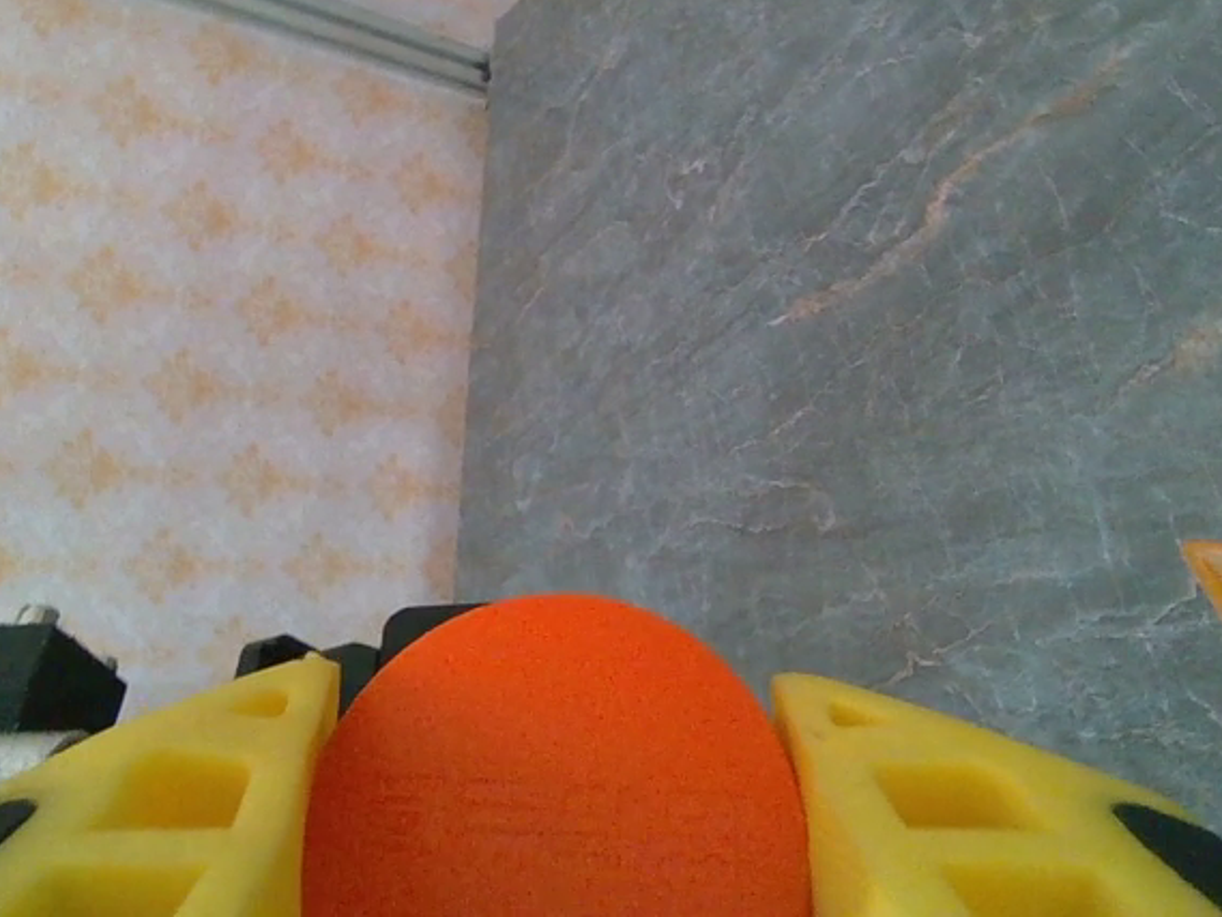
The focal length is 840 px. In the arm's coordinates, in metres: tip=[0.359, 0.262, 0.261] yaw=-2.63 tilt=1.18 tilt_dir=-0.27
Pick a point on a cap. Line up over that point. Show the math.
Cap: at (559, 744)
Going straight down, the gripper lands at: (572, 710)
Error right in the image ≈ 0.016 m
Error up in the image ≈ -0.001 m
Image right, in the arm's axes = (cos(yaw), sin(yaw)) = (cos(-2.63), sin(-2.63)) = (-0.872, -0.490)
Image up, in the arm's axes = (-sin(yaw), cos(yaw)) = (0.490, -0.872)
Move = error right · image right + error up · image up = 0.016 · (-0.872, -0.490) + (-0.001) · (0.490, -0.872) = (-0.014, -0.007) m
New position = tip + move = (0.359, 0.262) + (-0.014, -0.007) = (0.345, 0.255) m
Length of the move = √((-0.014)² + (-0.007)²) = 0.016 m
Already lined up (within 0.02 m)? 0.016 < 0.02, so yes
